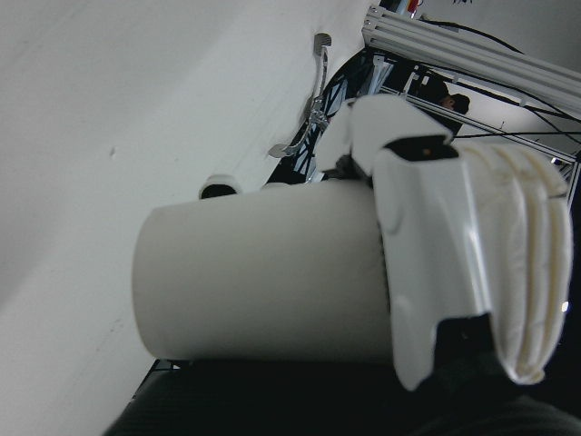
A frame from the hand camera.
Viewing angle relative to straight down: 77 deg
